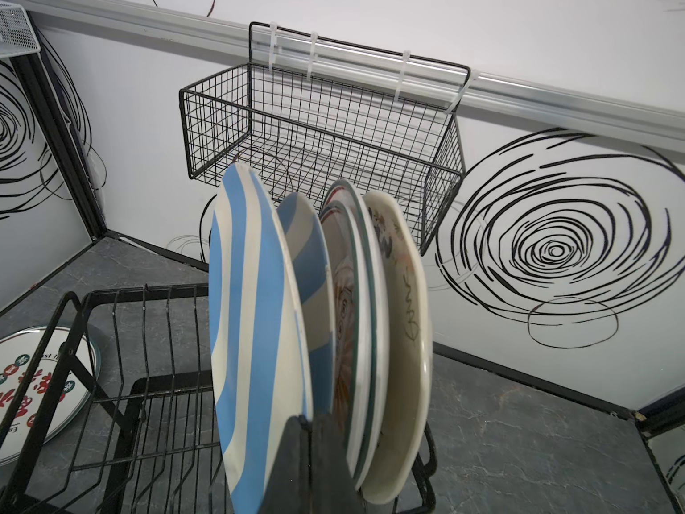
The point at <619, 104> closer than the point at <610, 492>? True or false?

true

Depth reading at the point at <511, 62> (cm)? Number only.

35.5

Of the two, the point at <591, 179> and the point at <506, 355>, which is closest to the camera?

point at <591, 179>

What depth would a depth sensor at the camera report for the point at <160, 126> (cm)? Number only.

50.6

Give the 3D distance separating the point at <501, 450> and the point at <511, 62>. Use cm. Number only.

50.5

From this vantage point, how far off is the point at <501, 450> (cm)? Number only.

49.6

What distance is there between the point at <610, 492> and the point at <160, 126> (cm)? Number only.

90.4

